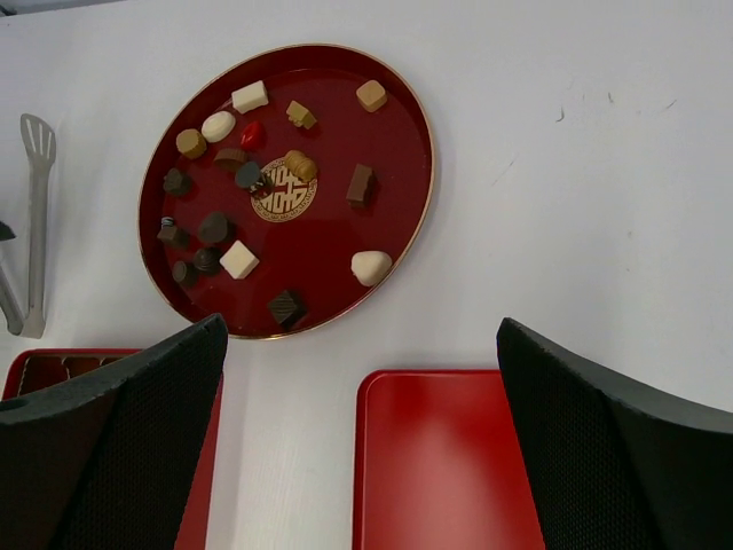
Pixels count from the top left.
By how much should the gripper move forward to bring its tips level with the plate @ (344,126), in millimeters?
308 millimeters
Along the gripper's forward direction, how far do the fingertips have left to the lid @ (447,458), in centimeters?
2.6 centimeters
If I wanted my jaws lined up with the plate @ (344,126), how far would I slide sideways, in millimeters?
left: 22 millimeters
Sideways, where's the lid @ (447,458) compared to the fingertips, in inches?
right: 2.4 inches
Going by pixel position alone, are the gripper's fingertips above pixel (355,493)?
yes
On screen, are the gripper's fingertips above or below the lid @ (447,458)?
above
